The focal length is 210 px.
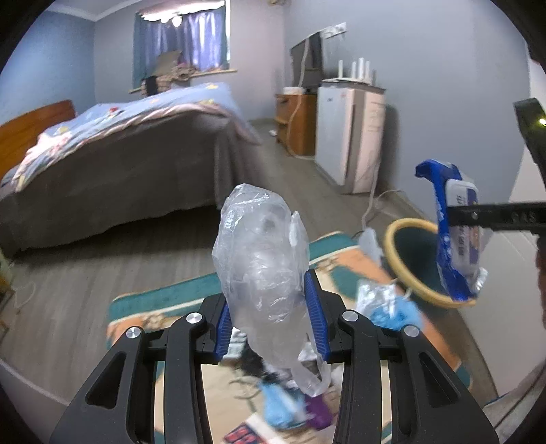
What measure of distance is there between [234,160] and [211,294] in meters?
0.464

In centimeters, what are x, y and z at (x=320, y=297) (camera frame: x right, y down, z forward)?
(2.2, 3.3, 9.2)

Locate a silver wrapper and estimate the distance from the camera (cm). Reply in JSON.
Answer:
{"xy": [372, 294], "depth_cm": 30.2}

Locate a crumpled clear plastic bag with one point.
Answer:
[263, 270]

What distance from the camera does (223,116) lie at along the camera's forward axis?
0.610m

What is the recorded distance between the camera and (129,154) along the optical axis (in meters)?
0.574

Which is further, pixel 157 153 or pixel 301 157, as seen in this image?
pixel 301 157

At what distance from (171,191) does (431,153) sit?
1051 millimetres

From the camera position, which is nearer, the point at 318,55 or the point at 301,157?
the point at 318,55

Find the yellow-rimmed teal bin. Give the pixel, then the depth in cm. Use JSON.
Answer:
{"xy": [410, 260], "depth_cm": 47.8}

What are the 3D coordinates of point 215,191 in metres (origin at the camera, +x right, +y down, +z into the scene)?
(-0.188, -0.112, 0.659)

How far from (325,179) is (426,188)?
0.619 meters

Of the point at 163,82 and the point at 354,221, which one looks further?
the point at 163,82

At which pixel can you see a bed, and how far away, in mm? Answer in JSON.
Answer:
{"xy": [113, 160], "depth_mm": 566}

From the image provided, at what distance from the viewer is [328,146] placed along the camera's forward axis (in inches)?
43.07

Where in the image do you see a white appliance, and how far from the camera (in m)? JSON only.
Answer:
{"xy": [348, 133], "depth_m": 0.889}

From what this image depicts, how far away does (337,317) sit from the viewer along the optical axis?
3.04 inches

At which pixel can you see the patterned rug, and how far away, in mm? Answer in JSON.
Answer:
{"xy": [164, 301], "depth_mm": 305}

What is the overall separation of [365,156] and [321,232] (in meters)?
0.497

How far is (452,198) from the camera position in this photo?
0.474 ft

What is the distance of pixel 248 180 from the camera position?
31.75 inches

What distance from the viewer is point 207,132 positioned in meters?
0.584

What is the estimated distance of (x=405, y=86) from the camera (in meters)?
0.686
